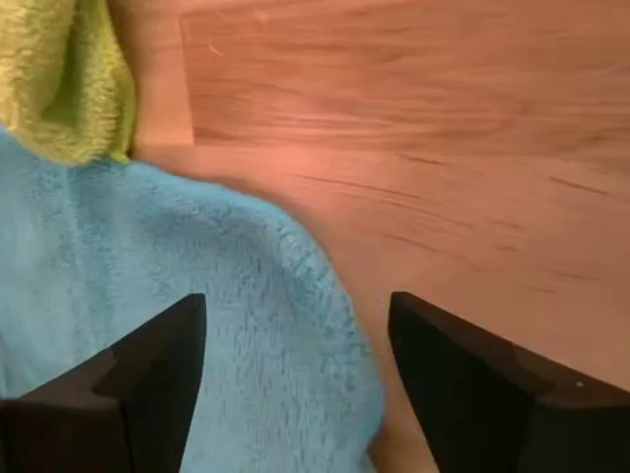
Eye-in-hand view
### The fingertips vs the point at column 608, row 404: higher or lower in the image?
higher

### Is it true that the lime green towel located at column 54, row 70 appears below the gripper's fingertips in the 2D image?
no

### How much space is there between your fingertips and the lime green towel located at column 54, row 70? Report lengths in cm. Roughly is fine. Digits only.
11

